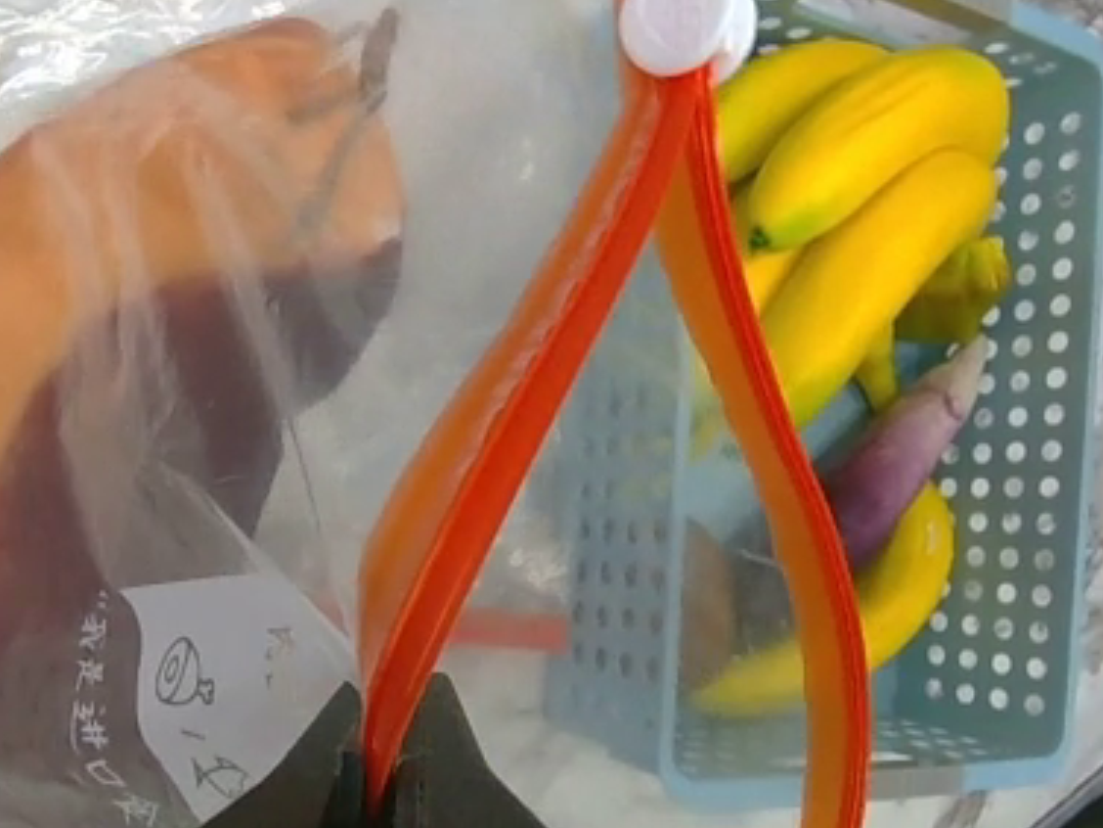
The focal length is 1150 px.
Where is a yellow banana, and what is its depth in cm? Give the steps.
Pixel: (916, 104)
Opposite edges: (844, 84), (886, 184)
Apparent size = √((886 - 844)² + (184 - 84)²) = 108 px
Physical size ≈ 3.5 cm
Depth = focal length · physical size / apparent size = 1150 · 3.5 / 108 = 37.3 cm
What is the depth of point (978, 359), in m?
0.482
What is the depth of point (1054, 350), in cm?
45.6
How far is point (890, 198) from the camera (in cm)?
37.9
